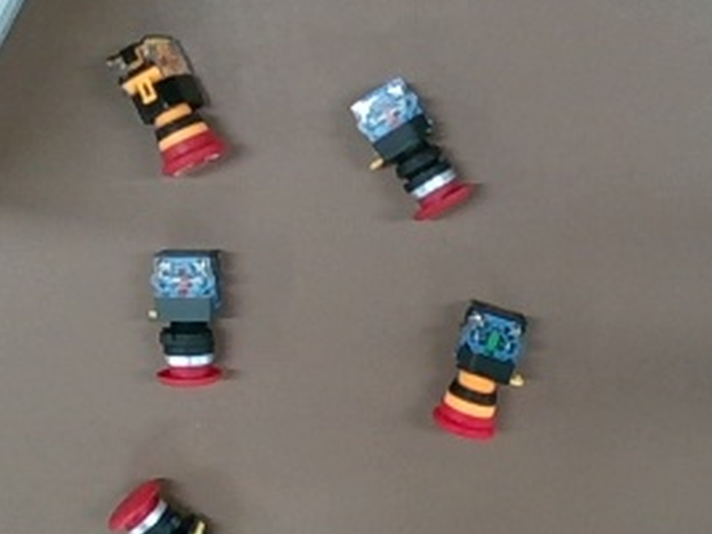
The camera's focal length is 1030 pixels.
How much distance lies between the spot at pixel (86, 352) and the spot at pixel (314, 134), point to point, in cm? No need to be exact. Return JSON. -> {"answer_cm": 19}
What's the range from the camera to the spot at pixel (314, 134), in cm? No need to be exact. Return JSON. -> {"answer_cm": 60}
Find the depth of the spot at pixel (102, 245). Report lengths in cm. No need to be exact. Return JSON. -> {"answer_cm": 62}
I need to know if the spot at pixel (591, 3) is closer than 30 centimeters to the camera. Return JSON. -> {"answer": false}
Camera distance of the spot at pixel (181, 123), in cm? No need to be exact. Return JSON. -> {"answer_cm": 58}
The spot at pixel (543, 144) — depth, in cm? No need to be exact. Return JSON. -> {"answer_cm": 59}
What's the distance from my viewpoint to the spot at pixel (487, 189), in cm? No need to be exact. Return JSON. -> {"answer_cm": 60}
